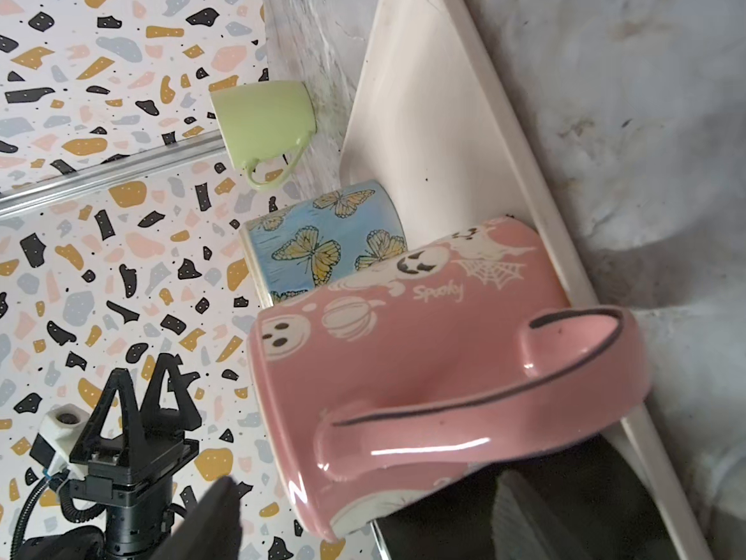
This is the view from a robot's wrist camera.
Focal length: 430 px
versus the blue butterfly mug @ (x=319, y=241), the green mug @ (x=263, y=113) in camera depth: farther
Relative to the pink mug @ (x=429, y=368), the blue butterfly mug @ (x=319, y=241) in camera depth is farther.
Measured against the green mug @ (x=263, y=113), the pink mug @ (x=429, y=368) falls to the right in the image.
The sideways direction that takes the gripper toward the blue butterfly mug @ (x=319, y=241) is left.
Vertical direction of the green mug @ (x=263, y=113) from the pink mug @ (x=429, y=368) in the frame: up
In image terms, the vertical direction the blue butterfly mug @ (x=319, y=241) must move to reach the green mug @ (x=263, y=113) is up.
